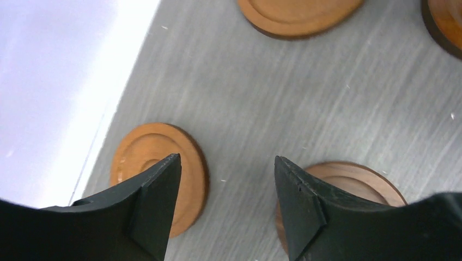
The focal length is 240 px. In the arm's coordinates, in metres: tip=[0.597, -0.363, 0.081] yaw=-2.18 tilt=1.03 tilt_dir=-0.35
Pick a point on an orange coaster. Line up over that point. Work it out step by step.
Orange coaster: pixel (287, 18)
Spot straight below the gripper: (251, 159)
Offset right in the picture: about 0.035 m
Offset up in the picture: about 0.109 m
Picture right, in the arm's axes = (cos(yaw), sin(yaw)) = (cos(-2.18), sin(-2.18)) = (-0.572, -0.820)
Picture up, in the arm's axes = (-sin(yaw), cos(yaw)) = (0.820, -0.572)
Move = offset right * picture right + offset up * picture up = 0.035 * (-0.572, -0.820) + 0.109 * (0.820, -0.572) = (0.069, -0.091) m
New position = tip + move = (0.597, -0.363) + (0.069, -0.091) = (0.666, -0.454) m
Length of the move = sqrt(0.069^2 + (-0.091)^2) = 0.114 m
Lined up before moving (within 0.02 m)? 0.114 >= 0.02, so no
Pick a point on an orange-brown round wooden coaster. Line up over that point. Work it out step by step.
Orange-brown round wooden coaster: pixel (156, 140)
Spot straight below the gripper: (251, 159)
Offset right in the picture: about -0.092 m
Offset up in the picture: about 0.018 m
Picture right, in the arm's axes = (cos(yaw), sin(yaw)) = (cos(-2.18), sin(-2.18)) = (-0.572, -0.820)
Picture up, in the arm's axes = (-sin(yaw), cos(yaw)) = (0.820, -0.572)
Move = offset right * picture right + offset up * picture up = -0.092 * (-0.572, -0.820) + 0.018 * (0.820, -0.572) = (0.067, 0.065) m
New position = tip + move = (0.597, -0.363) + (0.067, 0.065) = (0.664, -0.298) m
Length of the move = sqrt(0.067^2 + 0.065^2) = 0.093 m
Lined up before moving (within 0.02 m)? 0.093 >= 0.02, so no
